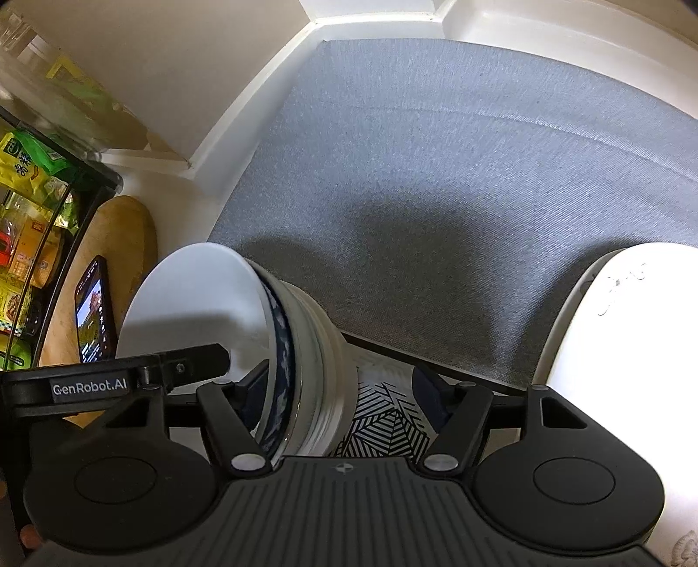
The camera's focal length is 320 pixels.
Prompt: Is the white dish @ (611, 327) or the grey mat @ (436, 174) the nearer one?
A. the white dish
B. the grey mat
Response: A

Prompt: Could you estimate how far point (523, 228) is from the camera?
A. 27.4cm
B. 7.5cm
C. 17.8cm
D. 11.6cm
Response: C

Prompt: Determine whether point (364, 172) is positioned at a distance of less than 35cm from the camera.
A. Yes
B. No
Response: A

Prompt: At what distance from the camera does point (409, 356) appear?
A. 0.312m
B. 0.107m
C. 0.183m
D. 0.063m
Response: C

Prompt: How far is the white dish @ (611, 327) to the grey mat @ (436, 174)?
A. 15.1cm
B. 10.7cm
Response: A

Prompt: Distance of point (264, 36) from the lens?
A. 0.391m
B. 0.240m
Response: B

